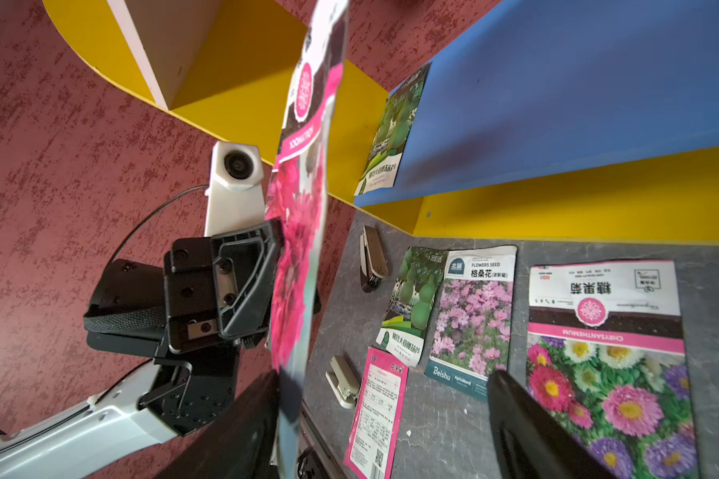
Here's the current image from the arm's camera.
The gripper needs to line up with the blue board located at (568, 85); what side-to-side move does that take (millimetres)?
Something like 128 millimeters to the right.
What's the forward offset of the blue board from the fingertips along the tool axis (millimetres)?
144 millimeters.
Where does the blue board lie vertically with respect to the gripper's line of approach, according to the wrist camera (millimetres)?
91 millimeters up in the tool frame.
